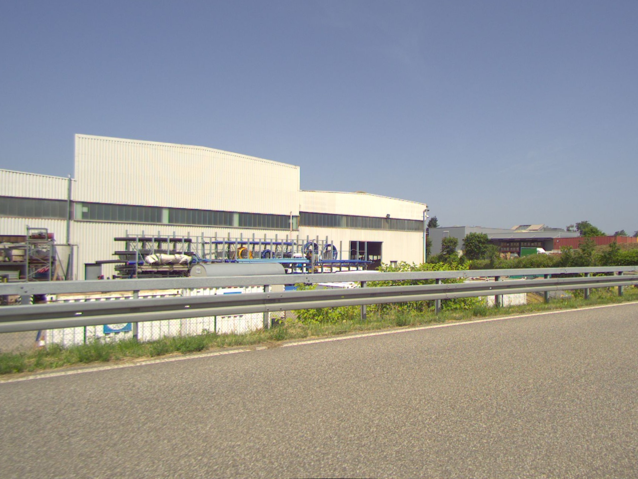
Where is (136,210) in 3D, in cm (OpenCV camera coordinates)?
(-1560, -235, 3455)

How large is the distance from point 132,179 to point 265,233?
42.6 ft

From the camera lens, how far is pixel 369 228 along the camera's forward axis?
157 ft

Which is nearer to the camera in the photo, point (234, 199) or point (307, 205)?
point (234, 199)

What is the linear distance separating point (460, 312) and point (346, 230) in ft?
126

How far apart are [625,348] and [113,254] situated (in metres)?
35.3

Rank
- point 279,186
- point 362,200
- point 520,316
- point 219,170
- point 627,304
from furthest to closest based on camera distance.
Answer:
point 362,200 > point 279,186 > point 219,170 > point 627,304 > point 520,316

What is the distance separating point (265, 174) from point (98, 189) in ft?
48.9

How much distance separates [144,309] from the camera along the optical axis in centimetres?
549

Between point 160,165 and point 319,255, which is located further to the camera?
point 319,255

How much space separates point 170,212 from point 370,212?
2312 cm

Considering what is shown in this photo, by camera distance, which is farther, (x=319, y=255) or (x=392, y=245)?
(x=392, y=245)

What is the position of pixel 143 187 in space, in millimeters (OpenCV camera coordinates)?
(-15096, -4303, 34683)

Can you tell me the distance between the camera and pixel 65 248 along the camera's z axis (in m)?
31.6

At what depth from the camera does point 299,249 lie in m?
37.0

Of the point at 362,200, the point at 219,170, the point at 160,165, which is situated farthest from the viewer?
the point at 362,200

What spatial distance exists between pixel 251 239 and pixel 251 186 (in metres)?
5.41

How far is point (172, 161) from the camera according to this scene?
118ft

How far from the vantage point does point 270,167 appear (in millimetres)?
41005

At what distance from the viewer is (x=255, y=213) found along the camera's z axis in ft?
132

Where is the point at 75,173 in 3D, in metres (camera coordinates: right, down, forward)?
(-19.27, -4.99, 32.11)

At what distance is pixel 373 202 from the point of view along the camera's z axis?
48.3m

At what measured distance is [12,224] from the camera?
3006cm
